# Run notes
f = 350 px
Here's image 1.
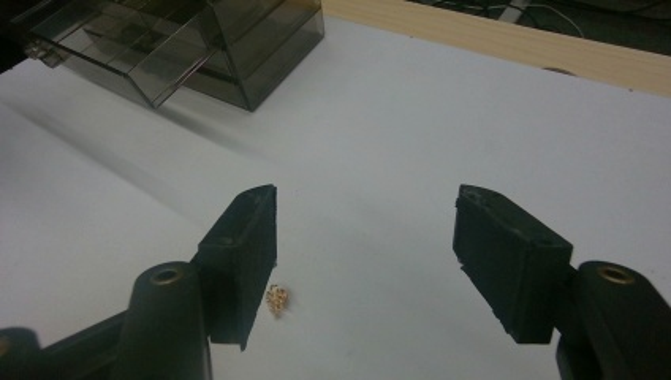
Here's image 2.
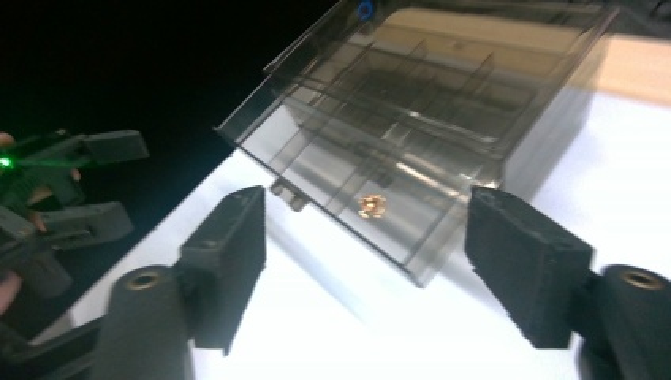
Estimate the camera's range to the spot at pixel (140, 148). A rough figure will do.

29 centimeters

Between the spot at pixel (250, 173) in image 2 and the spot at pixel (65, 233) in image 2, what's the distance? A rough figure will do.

22 centimeters

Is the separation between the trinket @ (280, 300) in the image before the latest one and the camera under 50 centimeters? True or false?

true

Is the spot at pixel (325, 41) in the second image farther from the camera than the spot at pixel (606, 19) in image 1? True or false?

false

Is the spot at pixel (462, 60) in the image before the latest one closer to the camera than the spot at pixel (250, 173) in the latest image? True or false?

true

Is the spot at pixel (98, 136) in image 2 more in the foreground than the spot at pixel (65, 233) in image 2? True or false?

false

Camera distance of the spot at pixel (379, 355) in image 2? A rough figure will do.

25 centimeters

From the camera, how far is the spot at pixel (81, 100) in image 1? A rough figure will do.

37 centimeters

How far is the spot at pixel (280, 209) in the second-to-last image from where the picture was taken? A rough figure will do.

26 centimeters

